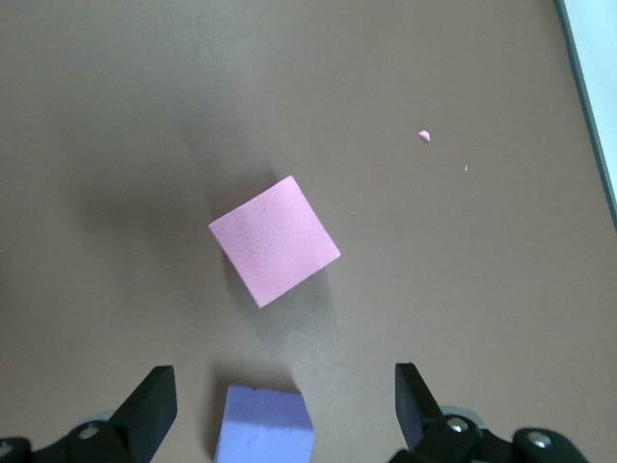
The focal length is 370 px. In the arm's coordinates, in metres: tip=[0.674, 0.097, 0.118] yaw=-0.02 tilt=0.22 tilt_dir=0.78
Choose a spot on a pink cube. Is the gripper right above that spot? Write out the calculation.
Pink cube: at (273, 236)
Going straight down, the gripper lands at: (270, 317)
Gap right in the picture: about 0.000 m
Gap up in the picture: about 0.060 m
Picture right, in the arm's axes = (cos(yaw), sin(yaw)) = (cos(-0.02), sin(-0.02)) = (1.000, -0.020)
Picture up, in the arm's axes = (-sin(yaw), cos(yaw)) = (0.020, 1.000)
Move = gap right * picture right + gap up * picture up = 0.000 * (1.000, -0.020) + 0.060 * (0.020, 1.000) = (0.001, 0.060) m
Target = tip + move = (0.674, 0.097) + (0.001, 0.060) = (0.675, 0.157) m
Length of the move = sqrt(0.001^2 + 0.060^2) = 0.060 m
Lined up (within 0.02 m)? 0.060 >= 0.02, so no
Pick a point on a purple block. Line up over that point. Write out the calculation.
Purple block: at (266, 428)
Going straight down, the gripper lands at: (270, 317)
Gap right in the picture: about -0.006 m
Gap up in the picture: about -0.059 m
Picture right, in the arm's axes = (cos(yaw), sin(yaw)) = (cos(-0.02), sin(-0.02)) = (1.000, -0.020)
Picture up, in the arm's axes = (-sin(yaw), cos(yaw)) = (0.020, 1.000)
Move = gap right * picture right + gap up * picture up = -0.006 * (1.000, -0.020) + (-0.059) * (0.020, 1.000) = (-0.007, -0.059) m
Target = tip + move = (0.674, 0.097) + (-0.007, -0.059) = (0.667, 0.038) m
Length of the move = sqrt((-0.007)^2 + (-0.059)^2) = 0.059 m
Lined up to begin with (within 0.02 m)? 0.059 >= 0.02, so no
